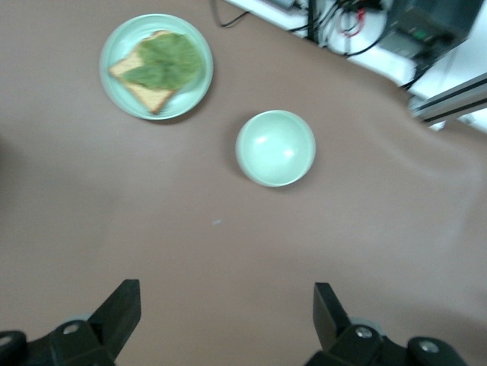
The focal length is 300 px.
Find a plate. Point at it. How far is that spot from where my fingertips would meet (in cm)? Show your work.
Where the fingertips would meet: pixel (227, 298), depth: about 16.4 cm
Plate: pixel (138, 28), depth: about 55.6 cm
Forward = object depth - fingertip depth = 55.6 - 16.4 = 39.2 cm
Right of the fingertips: about -19.4 cm
Down from the fingertips: about -36.1 cm
Distance = sqrt(forward^2 + right^2 + down^2) = sqrt(39.2^2 + (-19.4)^2 + (-36.1)^2) = 56.7 cm
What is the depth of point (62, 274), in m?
0.553
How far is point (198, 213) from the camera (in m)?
0.570
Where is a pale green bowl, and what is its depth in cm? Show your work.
Location: (276, 145)
Opposite edges: (236, 148), (315, 148)
Size in pixels = 315 - 236 = 79 px
Actual size: about 14.3 cm
Distance from the camera = focal length * actual size / size in pixels = 300 * 14.3 / 79 = 54.3 cm
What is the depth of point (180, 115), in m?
0.571
